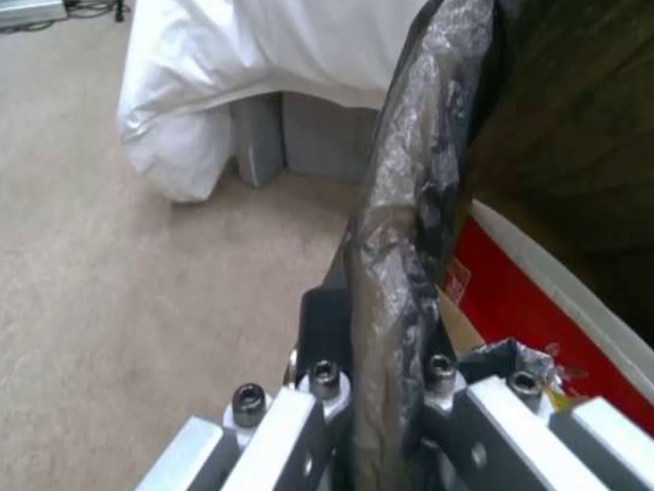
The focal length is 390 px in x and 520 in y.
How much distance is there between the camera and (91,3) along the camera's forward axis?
1414 mm

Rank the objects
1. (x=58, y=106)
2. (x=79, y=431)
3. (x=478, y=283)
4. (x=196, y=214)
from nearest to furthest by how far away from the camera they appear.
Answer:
1. (x=478, y=283)
2. (x=79, y=431)
3. (x=196, y=214)
4. (x=58, y=106)

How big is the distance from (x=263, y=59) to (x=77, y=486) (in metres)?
0.581

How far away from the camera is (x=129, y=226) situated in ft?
2.674

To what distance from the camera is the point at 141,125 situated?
0.690 m

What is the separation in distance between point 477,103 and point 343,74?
0.522 meters

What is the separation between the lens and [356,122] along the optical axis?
0.805m

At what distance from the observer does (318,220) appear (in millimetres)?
827

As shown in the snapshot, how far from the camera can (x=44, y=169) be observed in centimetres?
91.7

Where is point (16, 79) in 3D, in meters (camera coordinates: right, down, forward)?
(-0.919, -0.369, 1.147)

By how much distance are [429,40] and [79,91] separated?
4.127 feet

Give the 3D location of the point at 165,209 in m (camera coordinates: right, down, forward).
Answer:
(-0.351, -0.058, 0.843)

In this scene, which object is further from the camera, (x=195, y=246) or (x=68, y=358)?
(x=195, y=246)

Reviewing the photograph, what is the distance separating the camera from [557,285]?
8.51 inches

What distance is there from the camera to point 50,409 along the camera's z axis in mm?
594

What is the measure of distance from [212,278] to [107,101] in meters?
0.636

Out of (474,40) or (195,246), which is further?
(195,246)
